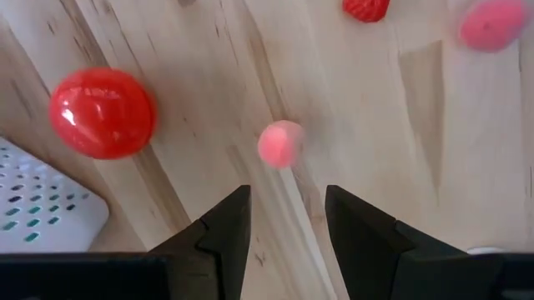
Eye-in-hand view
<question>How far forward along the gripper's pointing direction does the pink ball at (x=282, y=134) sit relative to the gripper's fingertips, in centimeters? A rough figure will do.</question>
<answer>7</answer>
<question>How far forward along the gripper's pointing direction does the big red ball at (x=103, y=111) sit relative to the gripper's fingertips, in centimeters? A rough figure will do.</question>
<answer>5</answer>
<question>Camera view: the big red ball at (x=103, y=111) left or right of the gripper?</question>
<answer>left</answer>
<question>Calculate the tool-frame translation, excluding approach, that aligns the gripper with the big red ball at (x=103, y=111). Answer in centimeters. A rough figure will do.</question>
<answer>10 to the left and 3 up</answer>
